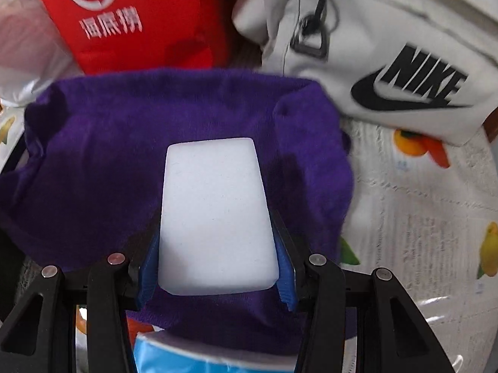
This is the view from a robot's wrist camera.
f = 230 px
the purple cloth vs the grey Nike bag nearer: the grey Nike bag
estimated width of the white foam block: 5 centimeters
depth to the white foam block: 10 centimeters
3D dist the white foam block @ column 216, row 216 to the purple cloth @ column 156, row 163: 12 centimeters
